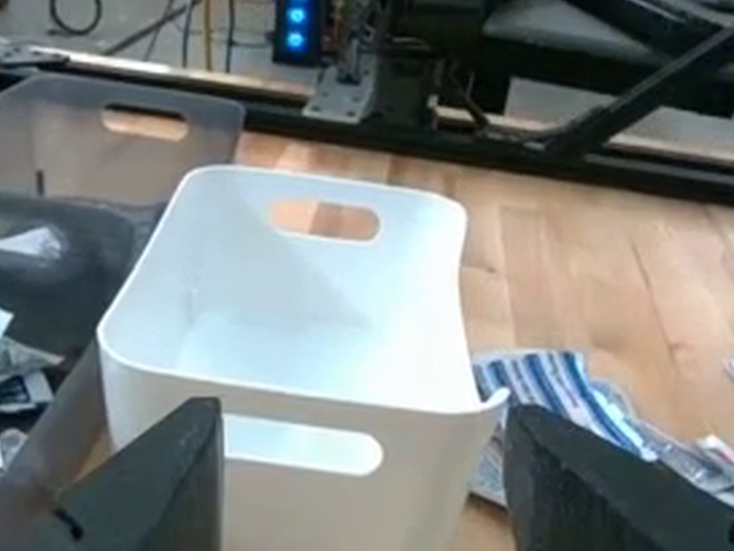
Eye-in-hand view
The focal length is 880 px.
Where along the depth axis is point (613, 328), counting from the camera? Report lengths in m.
0.531 meters

Is the separation between point (619, 403) and the camera under 0.2 meters?
no

Quick one: depth of point (346, 309)? Report lengths in m.
0.464 meters

depth of point (25, 401)
Report lengths in m.
0.359 meters

Point (446, 374) is how far from the camera? Report lengths in m.
0.361 meters

Looking at this photo, what's the depth of point (111, 66)? Report lengths in m.
0.808 meters

How far is point (395, 549) from me, looking through this camera? Report lengths in m.
0.300 meters

